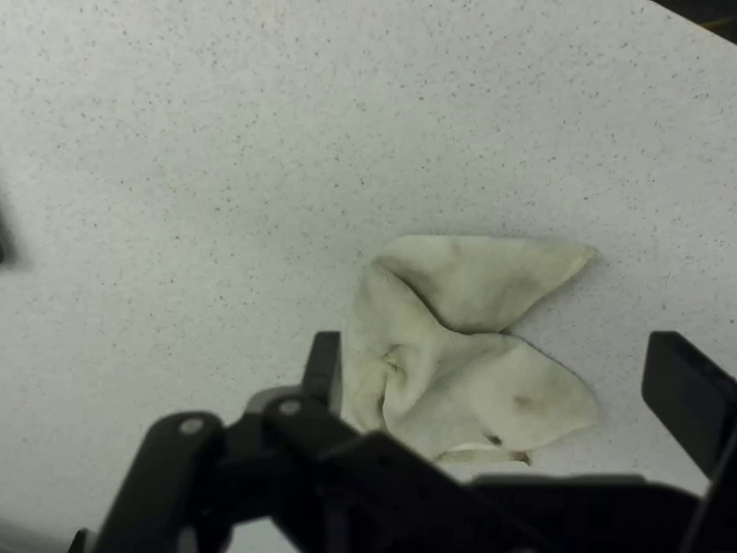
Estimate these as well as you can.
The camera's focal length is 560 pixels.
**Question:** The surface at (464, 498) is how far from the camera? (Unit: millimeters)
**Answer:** Approximately 82 millimeters.

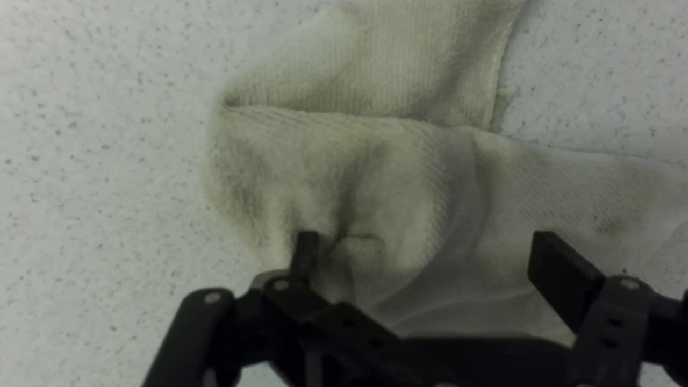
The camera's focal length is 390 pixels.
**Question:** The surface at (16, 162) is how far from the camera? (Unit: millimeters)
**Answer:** Approximately 153 millimeters.

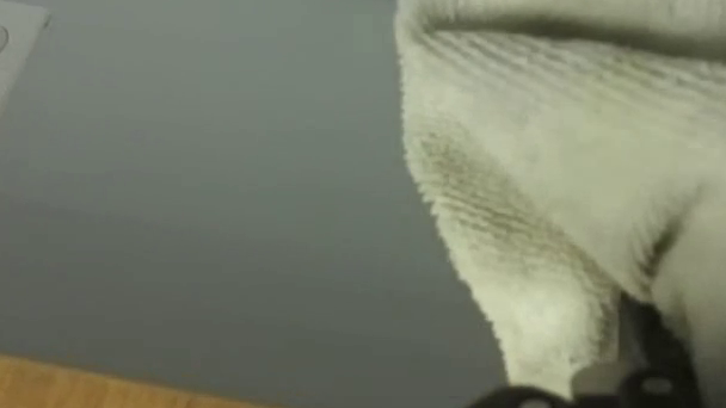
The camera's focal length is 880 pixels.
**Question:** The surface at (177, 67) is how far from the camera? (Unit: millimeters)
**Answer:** Approximately 697 millimeters.

